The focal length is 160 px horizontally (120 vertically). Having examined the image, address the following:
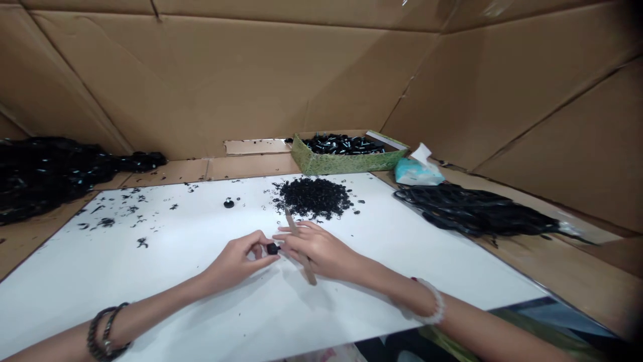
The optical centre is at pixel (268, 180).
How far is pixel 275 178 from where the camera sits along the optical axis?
49.8 centimetres

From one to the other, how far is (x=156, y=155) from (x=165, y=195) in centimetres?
18.7

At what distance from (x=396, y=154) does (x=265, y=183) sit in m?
0.405

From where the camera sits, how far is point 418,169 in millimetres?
439

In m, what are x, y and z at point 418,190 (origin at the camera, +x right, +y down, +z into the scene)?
(0.393, 0.034, 0.415)

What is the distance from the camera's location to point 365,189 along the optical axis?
0.454m

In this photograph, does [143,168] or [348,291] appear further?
[143,168]

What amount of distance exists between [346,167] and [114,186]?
0.682 metres

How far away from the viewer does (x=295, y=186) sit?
0.435 meters

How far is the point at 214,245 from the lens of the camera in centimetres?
30.8

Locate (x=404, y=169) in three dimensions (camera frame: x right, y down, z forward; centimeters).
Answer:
(38.8, -4.2, 45.1)

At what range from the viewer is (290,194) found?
1.360ft

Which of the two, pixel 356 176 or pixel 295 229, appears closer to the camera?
pixel 295 229

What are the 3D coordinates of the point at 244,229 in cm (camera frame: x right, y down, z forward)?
(-5.1, 13.9, 34.0)

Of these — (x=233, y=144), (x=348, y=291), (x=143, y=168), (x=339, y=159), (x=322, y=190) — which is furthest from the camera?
(x=233, y=144)

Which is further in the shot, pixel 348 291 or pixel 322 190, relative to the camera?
pixel 322 190

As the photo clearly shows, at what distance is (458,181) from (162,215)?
0.800 m

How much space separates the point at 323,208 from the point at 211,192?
0.980ft

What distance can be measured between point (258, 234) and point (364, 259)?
6.25 inches

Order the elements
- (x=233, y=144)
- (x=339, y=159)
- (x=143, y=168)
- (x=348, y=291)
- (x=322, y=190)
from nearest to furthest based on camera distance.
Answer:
(x=348, y=291)
(x=322, y=190)
(x=339, y=159)
(x=143, y=168)
(x=233, y=144)

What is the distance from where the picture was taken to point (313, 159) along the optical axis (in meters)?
0.447

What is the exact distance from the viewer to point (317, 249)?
0.213m

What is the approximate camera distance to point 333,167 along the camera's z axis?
1.574ft
